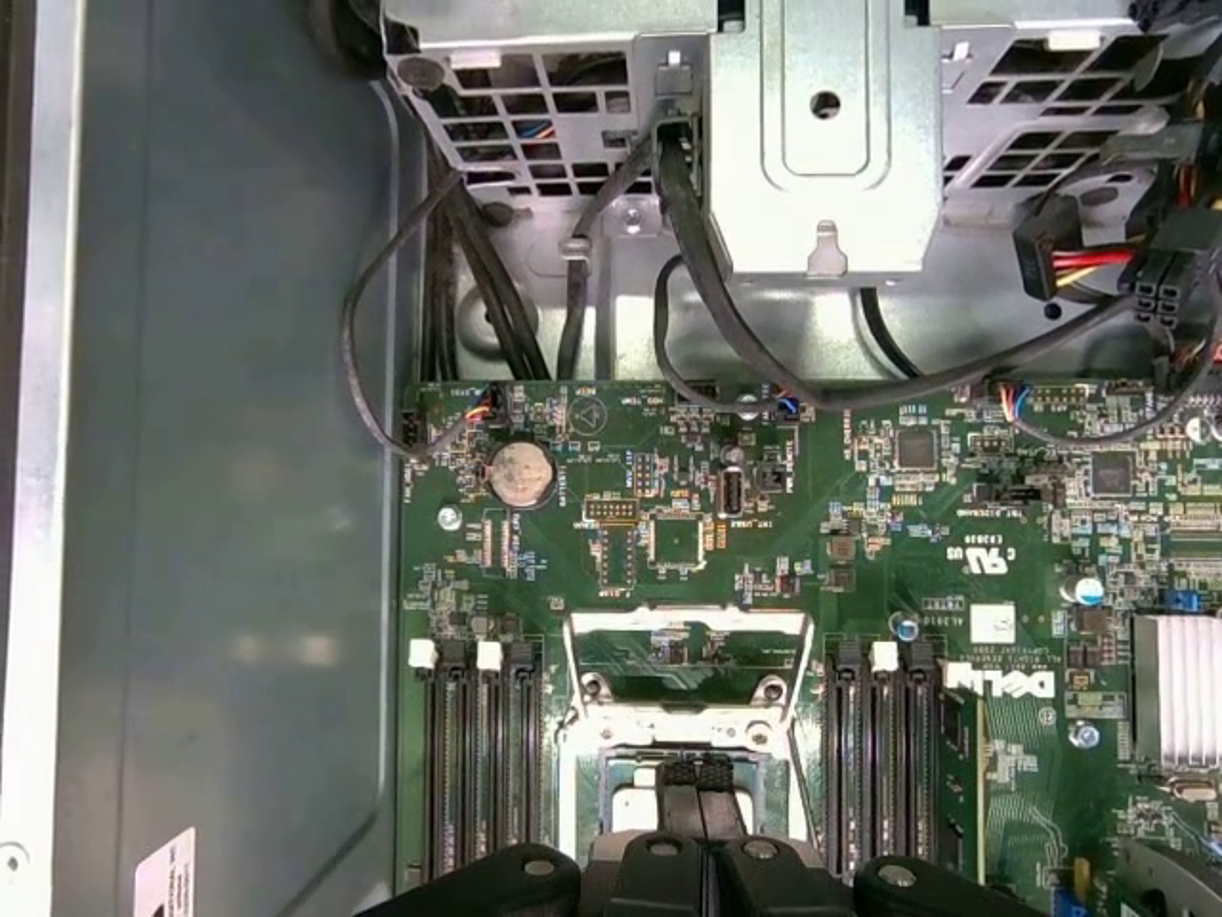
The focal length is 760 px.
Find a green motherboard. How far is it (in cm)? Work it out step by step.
Position in the image: (927, 581)
Endpoints: (401, 638), (1136, 655)
Span in the image = √((1136 − 401)² + (655 − 638)²) = 735 px
Real span ≈ 22.6 cm
Depth = focal length × real span / span in the image = 760 × 22.6 / 735 = 23.4 cm
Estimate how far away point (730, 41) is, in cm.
16.1
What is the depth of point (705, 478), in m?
0.237
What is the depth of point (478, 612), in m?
0.241
